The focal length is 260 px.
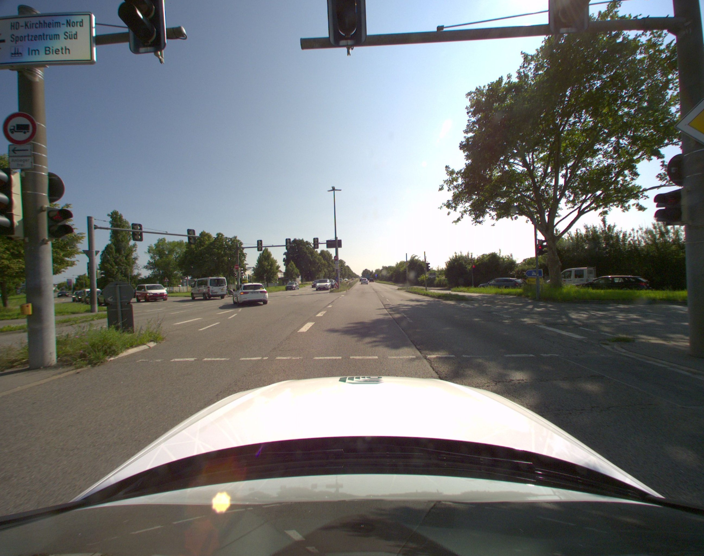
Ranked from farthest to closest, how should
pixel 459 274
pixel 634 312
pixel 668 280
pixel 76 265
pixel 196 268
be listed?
pixel 196 268, pixel 459 274, pixel 668 280, pixel 76 265, pixel 634 312

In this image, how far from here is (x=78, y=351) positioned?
17.8 ft

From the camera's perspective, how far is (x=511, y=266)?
114 feet

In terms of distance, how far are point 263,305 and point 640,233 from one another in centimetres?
3398

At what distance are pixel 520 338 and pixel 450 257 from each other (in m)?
38.7

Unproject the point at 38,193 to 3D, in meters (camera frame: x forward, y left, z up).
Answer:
(4.83, 5.85, 1.50)

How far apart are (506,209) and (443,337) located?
57.6 feet

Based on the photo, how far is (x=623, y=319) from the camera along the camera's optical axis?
313 inches

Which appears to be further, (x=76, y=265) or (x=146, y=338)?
(x=76, y=265)

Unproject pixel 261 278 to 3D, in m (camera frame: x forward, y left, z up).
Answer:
(71.22, 25.67, -0.64)

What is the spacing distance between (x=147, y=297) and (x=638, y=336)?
119 ft

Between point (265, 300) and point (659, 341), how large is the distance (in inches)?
638

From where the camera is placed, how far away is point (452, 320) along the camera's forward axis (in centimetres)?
870

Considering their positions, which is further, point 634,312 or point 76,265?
point 76,265

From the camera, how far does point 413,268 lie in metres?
57.7

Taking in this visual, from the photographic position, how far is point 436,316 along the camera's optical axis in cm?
962

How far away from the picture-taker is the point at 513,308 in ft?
36.4

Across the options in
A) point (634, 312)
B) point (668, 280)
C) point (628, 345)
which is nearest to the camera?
point (628, 345)

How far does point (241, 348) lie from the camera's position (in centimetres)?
589

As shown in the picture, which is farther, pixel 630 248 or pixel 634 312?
pixel 630 248

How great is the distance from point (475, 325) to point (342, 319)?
4.43m

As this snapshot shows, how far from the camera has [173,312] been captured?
51.8 ft

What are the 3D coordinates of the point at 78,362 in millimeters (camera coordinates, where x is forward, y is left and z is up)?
(5081, 5361, -1640)
